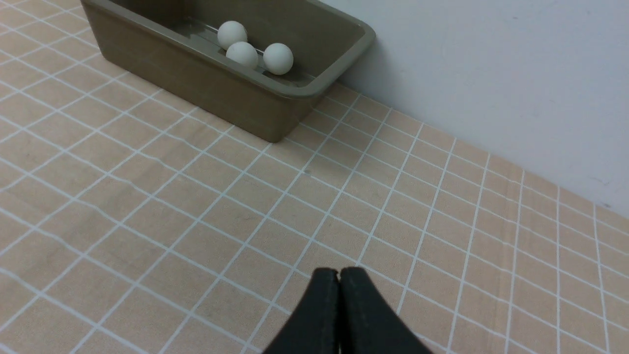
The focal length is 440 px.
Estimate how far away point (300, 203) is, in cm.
44.5
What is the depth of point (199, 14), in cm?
63.6
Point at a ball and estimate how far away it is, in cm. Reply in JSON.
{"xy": [278, 54], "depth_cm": 57.0}
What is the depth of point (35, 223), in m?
0.359
